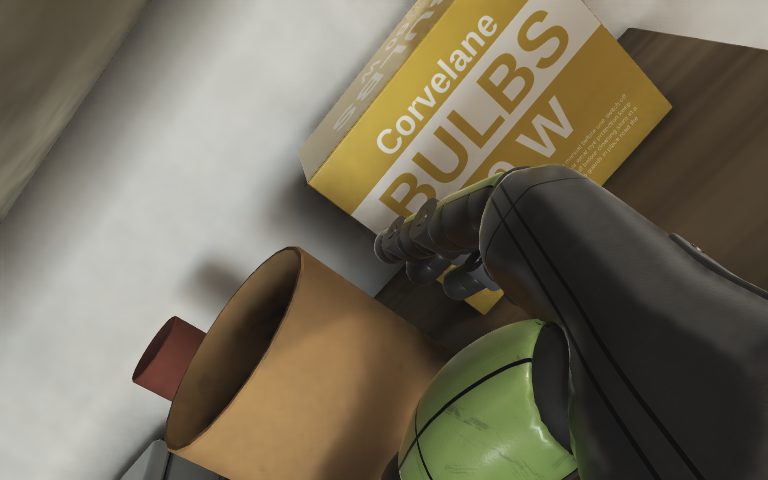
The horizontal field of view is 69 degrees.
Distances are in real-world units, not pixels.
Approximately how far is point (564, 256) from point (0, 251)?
35.2 cm

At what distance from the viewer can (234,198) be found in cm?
34.2

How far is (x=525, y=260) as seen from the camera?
11.3cm

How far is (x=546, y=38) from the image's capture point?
0.760 feet

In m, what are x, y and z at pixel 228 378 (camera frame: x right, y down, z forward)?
(-0.061, 0.054, 0.218)

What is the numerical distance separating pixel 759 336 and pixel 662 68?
9.65 inches

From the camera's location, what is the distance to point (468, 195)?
0.16 metres

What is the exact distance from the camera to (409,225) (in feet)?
0.63

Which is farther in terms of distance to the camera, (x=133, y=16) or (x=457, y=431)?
(x=133, y=16)

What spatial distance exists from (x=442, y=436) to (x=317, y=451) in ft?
0.23

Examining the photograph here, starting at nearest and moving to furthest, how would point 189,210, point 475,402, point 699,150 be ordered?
point 475,402 → point 699,150 → point 189,210

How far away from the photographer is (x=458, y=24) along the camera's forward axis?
0.730ft

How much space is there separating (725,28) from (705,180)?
0.591 ft

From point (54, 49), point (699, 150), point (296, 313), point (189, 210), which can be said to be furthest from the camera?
point (189, 210)

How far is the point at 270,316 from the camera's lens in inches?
8.86

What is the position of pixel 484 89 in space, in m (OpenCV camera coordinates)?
(0.042, -0.063, 0.234)

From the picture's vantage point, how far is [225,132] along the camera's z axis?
0.32m

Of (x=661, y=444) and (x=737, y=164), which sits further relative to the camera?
(x=737, y=164)

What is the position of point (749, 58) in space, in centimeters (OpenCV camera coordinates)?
(15.4, -7.7, 23.6)

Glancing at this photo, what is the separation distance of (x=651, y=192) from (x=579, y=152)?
0.118ft

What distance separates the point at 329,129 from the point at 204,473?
265mm

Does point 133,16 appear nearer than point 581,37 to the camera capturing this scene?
No

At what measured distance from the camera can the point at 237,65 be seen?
1.014 ft
